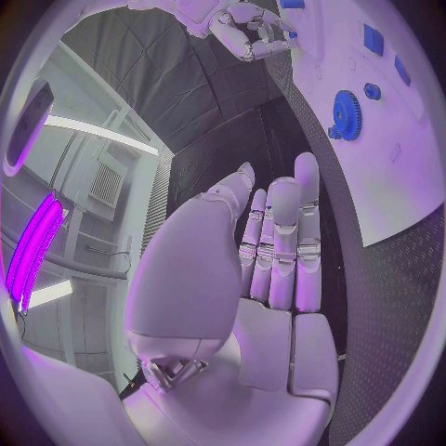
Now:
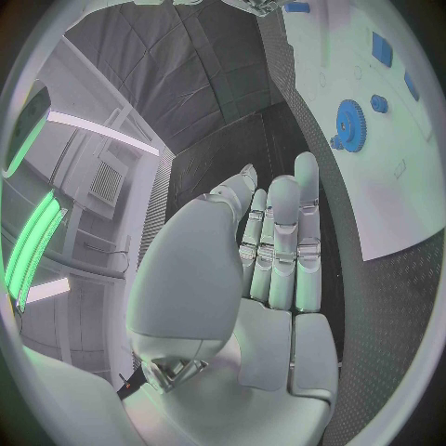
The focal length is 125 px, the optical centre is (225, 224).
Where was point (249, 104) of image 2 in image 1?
[247, 100]
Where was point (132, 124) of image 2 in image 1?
[130, 125]
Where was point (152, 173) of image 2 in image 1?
[152, 173]
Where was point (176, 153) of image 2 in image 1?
[175, 152]
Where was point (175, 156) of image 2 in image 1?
[174, 155]
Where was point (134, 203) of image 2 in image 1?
[134, 203]
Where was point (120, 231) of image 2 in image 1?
[121, 232]
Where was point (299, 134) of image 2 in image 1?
[298, 128]
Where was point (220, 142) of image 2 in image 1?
[219, 139]
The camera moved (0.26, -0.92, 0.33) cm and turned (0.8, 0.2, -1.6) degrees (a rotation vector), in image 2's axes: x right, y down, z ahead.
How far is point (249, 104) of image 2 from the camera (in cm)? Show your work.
Match in image 1: (247, 100)
Lens distortion: too large to triangulate
Depth by eye ~ 98.2 cm
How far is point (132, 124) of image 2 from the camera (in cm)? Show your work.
Match in image 1: (130, 125)
Lens distortion: too large to triangulate
Depth by eye ~ 175.1 cm
